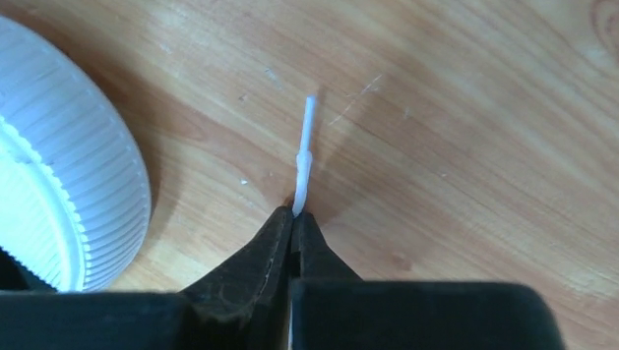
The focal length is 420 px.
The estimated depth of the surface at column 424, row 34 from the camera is 11.3 centimeters.
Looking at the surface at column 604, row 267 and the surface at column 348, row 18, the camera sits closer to the surface at column 348, row 18.
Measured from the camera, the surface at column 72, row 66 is 11.5 centimeters away.
